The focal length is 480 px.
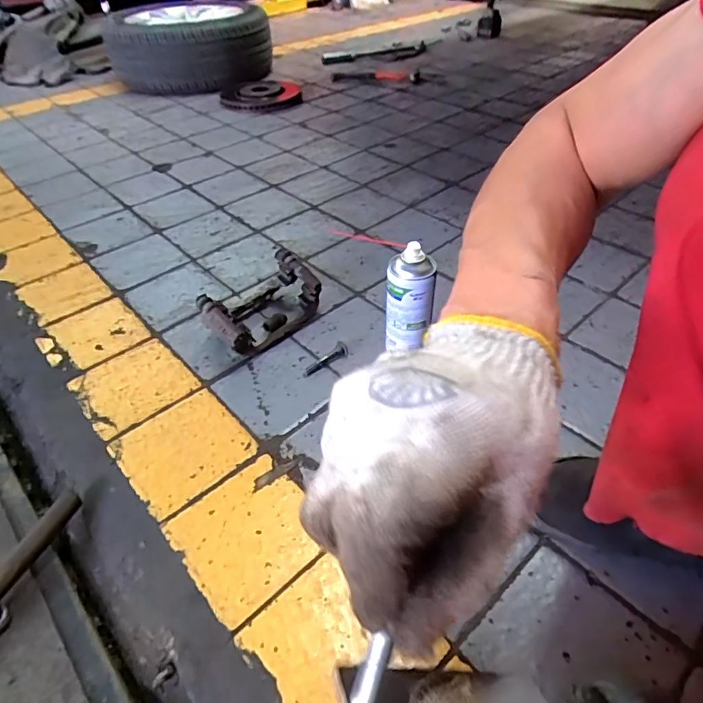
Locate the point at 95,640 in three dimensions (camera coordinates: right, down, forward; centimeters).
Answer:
(-26.3, 29.8, 49.5)

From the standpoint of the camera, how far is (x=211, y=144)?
4.547 feet

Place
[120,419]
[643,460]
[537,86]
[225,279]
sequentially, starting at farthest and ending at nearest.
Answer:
[537,86] > [225,279] > [120,419] > [643,460]

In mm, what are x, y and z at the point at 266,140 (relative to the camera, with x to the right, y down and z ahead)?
(-248, -613, 1400)

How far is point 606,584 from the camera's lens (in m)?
0.488

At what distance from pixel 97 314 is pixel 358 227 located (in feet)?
1.768

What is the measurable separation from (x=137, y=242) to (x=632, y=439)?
0.969 meters

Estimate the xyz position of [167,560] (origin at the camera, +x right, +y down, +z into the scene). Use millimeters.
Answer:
(-201, 228, 525)

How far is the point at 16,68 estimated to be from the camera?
1869 millimetres

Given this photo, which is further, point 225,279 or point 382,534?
point 225,279

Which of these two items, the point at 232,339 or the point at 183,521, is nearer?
the point at 183,521

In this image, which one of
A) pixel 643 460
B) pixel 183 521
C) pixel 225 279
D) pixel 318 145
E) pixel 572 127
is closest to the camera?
pixel 572 127

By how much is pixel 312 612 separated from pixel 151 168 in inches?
47.11

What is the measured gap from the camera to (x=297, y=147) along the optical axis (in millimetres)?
1351

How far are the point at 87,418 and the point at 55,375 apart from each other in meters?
0.126

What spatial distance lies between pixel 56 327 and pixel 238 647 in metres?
0.622

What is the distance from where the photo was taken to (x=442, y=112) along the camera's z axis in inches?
60.78

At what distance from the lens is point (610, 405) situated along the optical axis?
0.683 metres

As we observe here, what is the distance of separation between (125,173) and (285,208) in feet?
1.594

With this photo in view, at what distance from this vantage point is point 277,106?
1575 millimetres

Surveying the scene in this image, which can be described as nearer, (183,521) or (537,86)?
(183,521)

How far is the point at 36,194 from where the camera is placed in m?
1.190

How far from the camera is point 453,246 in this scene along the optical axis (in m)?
0.954
